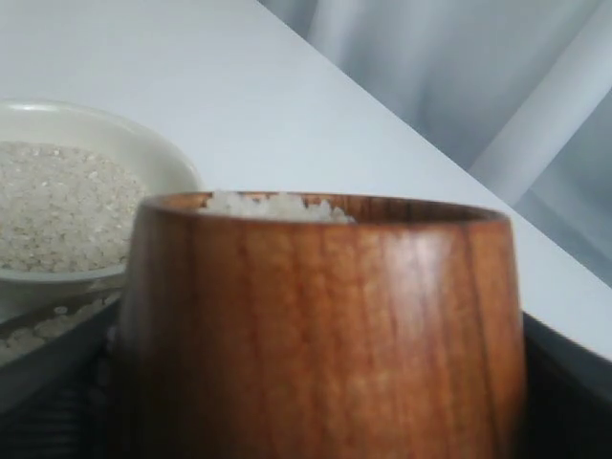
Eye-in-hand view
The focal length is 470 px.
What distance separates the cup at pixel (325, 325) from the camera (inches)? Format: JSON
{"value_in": 2.6}
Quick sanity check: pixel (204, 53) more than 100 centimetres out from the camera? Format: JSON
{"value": false}
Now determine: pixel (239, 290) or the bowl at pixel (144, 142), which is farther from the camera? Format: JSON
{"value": "bowl at pixel (144, 142)"}
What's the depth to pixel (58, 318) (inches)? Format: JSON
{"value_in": 6.7}
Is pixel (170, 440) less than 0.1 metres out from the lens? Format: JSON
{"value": true}
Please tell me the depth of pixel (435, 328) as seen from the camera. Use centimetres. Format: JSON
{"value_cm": 7.0}
